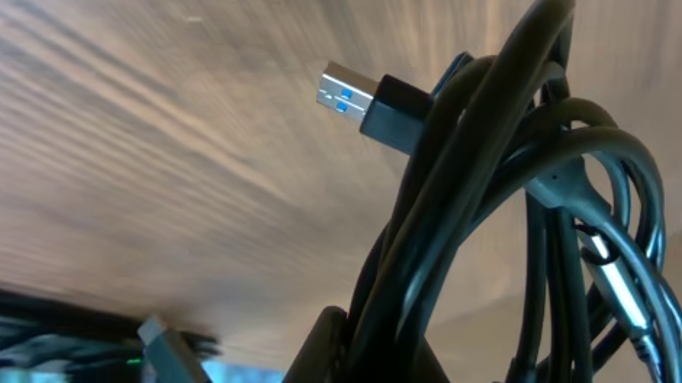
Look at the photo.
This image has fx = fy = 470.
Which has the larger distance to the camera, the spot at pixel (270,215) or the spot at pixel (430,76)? The spot at pixel (270,215) is the more distant one.
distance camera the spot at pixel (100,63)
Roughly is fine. About 203 millimeters from the camera.
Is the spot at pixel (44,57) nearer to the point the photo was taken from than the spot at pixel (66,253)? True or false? true
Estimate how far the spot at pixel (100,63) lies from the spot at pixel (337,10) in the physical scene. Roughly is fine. ~103 millimeters
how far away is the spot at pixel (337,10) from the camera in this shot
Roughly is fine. I'd say 209 millimeters.
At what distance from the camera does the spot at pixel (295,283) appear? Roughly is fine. 494 millimeters, roughly.
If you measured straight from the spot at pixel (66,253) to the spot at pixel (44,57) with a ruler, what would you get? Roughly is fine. Best guess: 176 millimeters.
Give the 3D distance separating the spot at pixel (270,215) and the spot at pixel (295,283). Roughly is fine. Best guess: 156 millimeters.
